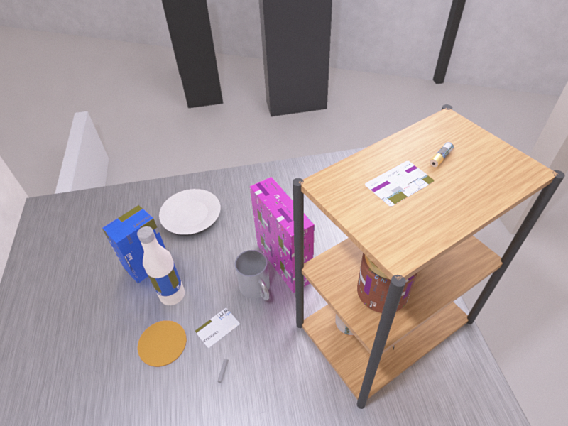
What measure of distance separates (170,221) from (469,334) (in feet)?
2.558

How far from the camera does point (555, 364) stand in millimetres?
1603

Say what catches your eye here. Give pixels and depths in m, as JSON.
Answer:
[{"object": "box", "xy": [279, 228], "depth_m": 0.883}, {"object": "battery", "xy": [441, 154], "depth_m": 0.624}, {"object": "plate", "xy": [189, 211], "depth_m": 1.177}, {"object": "card", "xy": [399, 183], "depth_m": 0.606}]

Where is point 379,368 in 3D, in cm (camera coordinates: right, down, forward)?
(19.3, 31.4, 86.1)

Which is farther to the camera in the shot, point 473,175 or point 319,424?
point 319,424

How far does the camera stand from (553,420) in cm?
147.4

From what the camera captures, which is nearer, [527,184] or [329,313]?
[527,184]

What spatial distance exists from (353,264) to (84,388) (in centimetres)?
60.2

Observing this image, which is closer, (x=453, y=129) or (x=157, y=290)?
(x=453, y=129)

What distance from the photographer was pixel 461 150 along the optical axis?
649mm

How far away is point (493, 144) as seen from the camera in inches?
25.85

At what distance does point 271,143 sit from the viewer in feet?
8.316

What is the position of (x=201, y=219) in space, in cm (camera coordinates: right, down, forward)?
(-22.5, 1.8, 115.6)

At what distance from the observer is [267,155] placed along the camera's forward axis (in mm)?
2463

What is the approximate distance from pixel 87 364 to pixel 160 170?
5.364ft

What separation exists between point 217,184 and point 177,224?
0.178 m

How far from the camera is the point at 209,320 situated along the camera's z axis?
0.958 metres

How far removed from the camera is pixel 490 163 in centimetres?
62.8
